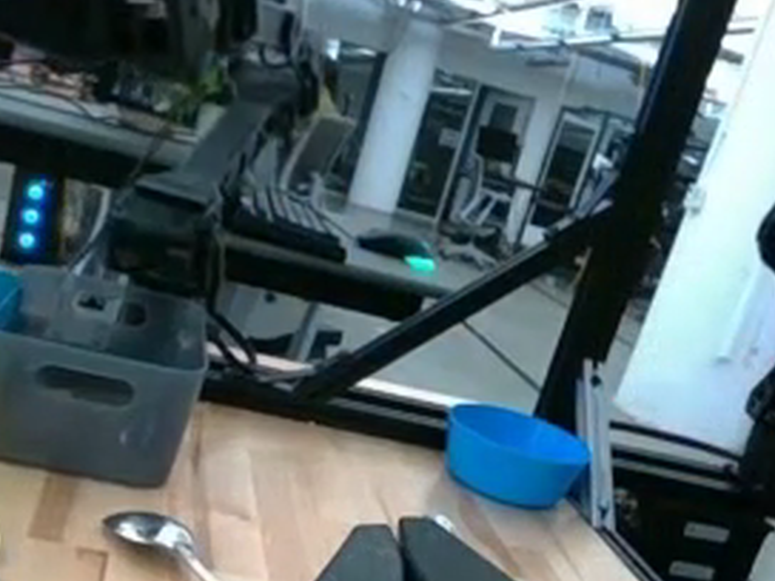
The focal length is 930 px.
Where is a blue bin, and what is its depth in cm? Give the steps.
Location: (514, 457)
Endpoints: (448, 433), (573, 480)
Apparent span = √((573 - 448)² + (480 - 433)²) = 134 px
Actual span ≈ 10.2 cm
Distance from the camera = focal length · actual span / apparent span = 930 · 10.2 / 134 = 70.8 cm
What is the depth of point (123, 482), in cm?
57.2
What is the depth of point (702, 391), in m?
3.557
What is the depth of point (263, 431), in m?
0.730
